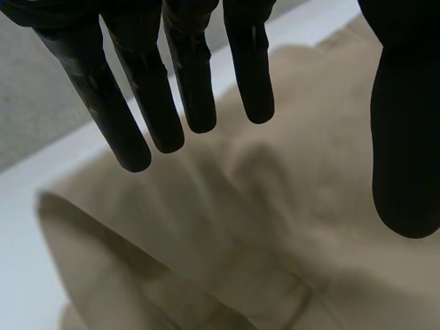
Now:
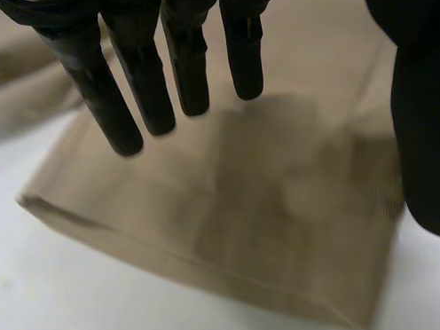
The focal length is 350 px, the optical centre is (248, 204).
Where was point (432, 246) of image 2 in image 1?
out of view
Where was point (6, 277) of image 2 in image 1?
out of view
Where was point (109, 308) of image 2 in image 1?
out of view
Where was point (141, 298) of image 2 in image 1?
out of view
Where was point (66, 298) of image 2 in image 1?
out of view
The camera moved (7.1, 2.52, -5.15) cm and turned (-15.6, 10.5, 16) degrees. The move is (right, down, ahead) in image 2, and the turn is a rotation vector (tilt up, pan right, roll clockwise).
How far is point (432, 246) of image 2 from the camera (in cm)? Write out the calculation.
Match in image 1: out of view, so can't triangulate
Estimated depth ≈ 17.8 cm
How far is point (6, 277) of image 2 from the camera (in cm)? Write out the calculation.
Match in image 1: out of view, so can't triangulate
Estimated depth ≈ 24.4 cm
